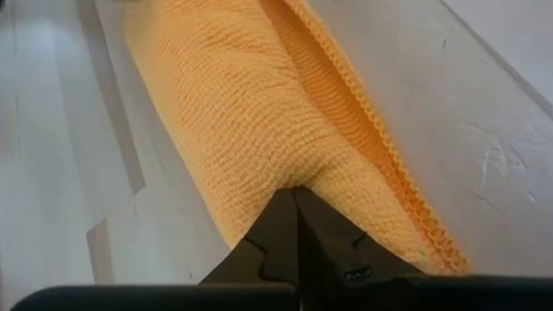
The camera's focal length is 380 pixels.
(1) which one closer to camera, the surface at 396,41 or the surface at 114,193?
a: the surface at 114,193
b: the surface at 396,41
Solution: b
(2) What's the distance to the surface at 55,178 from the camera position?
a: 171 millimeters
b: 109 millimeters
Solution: a
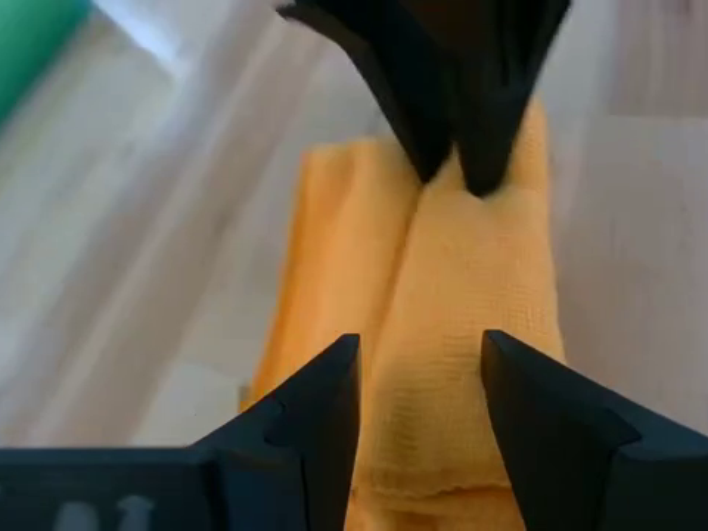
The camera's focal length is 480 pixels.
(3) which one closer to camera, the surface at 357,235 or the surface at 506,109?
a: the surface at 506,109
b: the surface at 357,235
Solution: a
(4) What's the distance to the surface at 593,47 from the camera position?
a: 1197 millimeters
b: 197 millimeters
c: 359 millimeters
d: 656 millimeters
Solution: b
